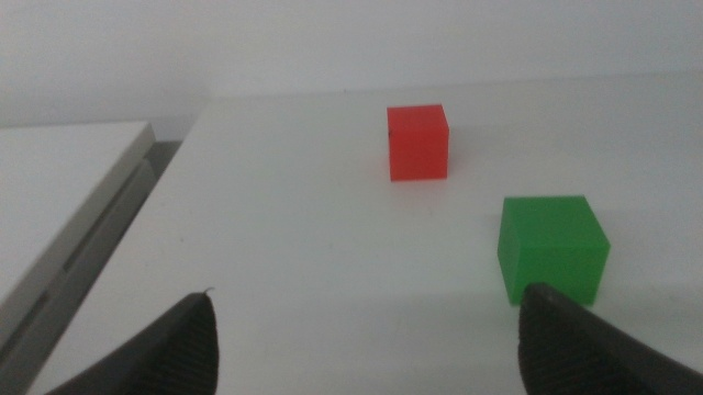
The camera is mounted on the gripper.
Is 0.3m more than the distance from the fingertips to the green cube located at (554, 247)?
yes
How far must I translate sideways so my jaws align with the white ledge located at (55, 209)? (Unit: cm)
Estimate: 26.9cm left.
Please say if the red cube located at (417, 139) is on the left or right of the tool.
I'd say right.
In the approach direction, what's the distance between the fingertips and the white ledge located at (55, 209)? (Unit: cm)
Around 31.6cm to go.
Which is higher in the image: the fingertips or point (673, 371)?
In the image, the fingertips appear higher than point (673, 371).
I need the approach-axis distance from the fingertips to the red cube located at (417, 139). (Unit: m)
Still 0.307m.
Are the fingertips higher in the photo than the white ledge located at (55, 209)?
No.
